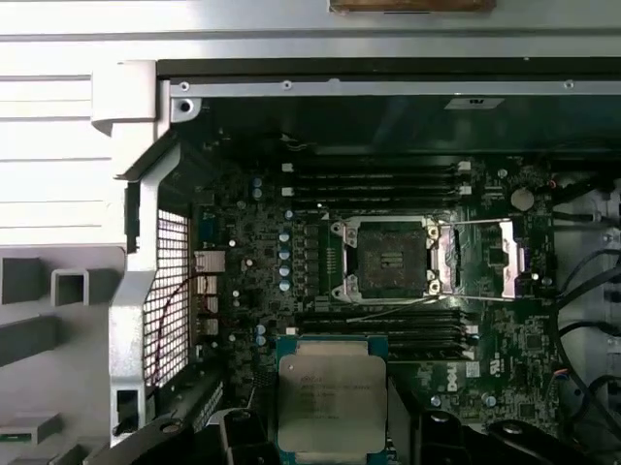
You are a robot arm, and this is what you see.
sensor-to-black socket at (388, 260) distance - 0.329 metres.
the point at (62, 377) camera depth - 0.340 metres.
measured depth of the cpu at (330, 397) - 0.151 metres.
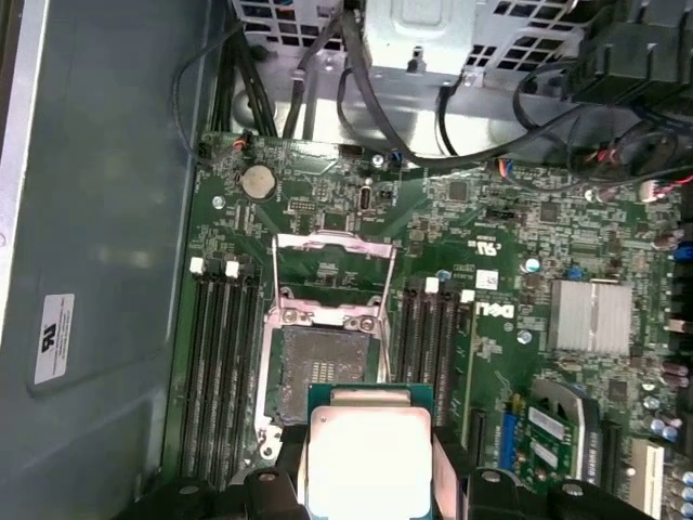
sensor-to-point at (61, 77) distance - 0.132 metres.
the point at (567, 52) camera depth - 0.250 metres.
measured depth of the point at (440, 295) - 0.253 metres.
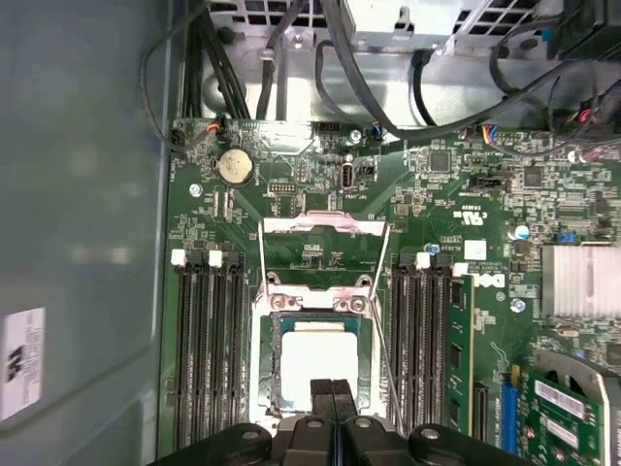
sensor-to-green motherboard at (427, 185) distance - 0.233 metres.
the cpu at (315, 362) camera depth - 0.217 metres.
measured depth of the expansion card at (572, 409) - 0.172 metres.
